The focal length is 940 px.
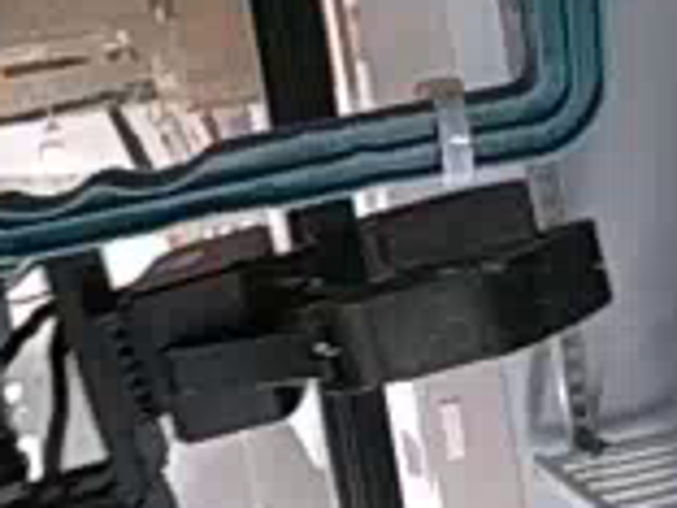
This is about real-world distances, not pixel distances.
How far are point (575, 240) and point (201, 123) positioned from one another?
355 millimetres

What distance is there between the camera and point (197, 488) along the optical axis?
0.614 meters

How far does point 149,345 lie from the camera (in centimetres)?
30.0

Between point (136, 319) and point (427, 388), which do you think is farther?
point (427, 388)

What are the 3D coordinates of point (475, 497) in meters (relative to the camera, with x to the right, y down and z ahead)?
(0.079, 0.144, 0.569)

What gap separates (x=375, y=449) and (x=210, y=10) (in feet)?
0.948

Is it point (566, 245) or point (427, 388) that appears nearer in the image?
point (566, 245)

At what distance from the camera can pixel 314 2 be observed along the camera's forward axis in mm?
547

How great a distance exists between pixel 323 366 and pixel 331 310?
0.018 m

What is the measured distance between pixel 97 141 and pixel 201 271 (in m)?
0.306

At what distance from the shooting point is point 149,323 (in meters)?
0.300

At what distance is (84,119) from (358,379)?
14.59 inches

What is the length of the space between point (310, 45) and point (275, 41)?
0.021 metres

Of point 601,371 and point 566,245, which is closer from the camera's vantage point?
point 566,245

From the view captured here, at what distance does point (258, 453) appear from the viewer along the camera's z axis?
615 millimetres

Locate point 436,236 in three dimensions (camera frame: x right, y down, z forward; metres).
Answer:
(0.031, -0.006, 0.320)

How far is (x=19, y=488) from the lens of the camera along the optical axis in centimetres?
34.5

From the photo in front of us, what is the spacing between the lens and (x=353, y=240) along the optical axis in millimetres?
327

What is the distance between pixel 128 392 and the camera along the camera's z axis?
31.7 centimetres

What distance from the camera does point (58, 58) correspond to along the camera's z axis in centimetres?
57.9

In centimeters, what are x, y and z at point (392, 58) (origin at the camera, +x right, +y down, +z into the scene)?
(2.9, -11.2, 54.4)
